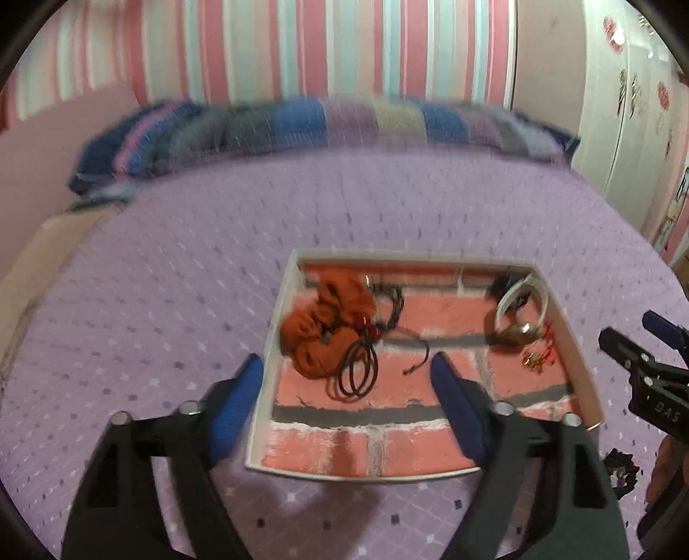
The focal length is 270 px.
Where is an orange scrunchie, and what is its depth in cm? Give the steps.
Location: (345, 298)
Edges: (294, 366), (361, 282)
Size in the image = sqrt((361 - 294)^2 + (366 - 282)^2) = 107 px
Real size ≈ 10.3 cm
Distance from the camera = focal length * real size / size in the image = 270 * 10.3 / 107 = 26.0 cm
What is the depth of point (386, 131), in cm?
73.2
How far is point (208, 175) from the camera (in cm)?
65.8
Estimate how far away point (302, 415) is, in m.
0.208
